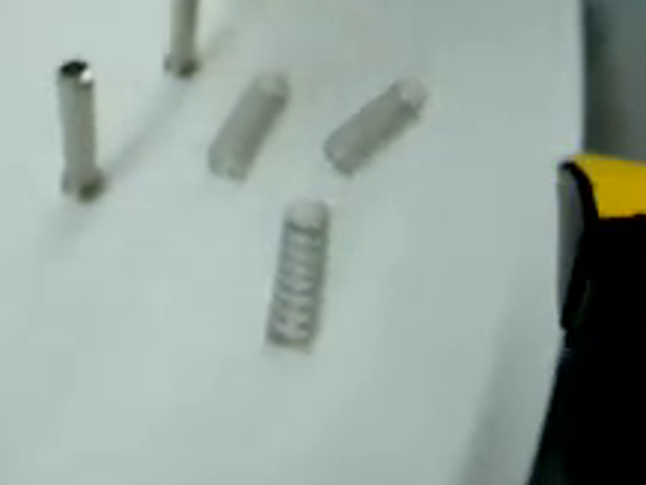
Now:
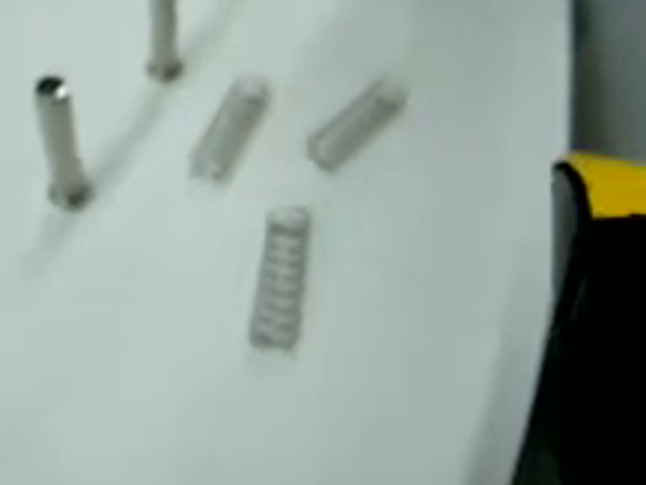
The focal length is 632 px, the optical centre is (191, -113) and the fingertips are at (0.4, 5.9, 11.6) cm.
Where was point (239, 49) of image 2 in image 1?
[259, 47]
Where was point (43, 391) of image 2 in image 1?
[50, 385]
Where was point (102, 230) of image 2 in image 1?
[116, 222]
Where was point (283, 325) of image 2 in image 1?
[301, 324]
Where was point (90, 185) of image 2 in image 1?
[105, 177]
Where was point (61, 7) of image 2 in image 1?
out of view
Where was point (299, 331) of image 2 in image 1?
[316, 330]
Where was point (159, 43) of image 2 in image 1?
[178, 38]
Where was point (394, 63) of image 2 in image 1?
[414, 67]
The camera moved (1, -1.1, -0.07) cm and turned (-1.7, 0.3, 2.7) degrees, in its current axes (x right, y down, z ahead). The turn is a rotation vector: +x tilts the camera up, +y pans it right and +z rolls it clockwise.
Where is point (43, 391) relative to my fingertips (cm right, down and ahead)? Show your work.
Match in image 1: (50, 385)
Lens distortion: too large to triangulate
Depth ≈ 14.2 cm
Right of the camera ≈ -4.5 cm
Down from the camera ≈ 15.2 cm
Offset = (right, down, depth) - fingertips = (-4.5, 15.2, 14.2) - (0.4, 5.9, 11.6) = (-4.9, 9.3, 2.6) cm
Between the fingers? no
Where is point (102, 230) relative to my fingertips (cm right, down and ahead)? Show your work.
Match in image 1: (116, 222)
Lens distortion: too large to triangulate
Depth ≈ 20.1 cm
Right of the camera ≈ -3.2 cm
Down from the camera ≈ 12.3 cm
Offset = (right, down, depth) - fingertips = (-3.2, 12.3, 20.1) - (0.4, 5.9, 11.6) = (-3.6, 6.4, 8.5) cm
Between the fingers? no
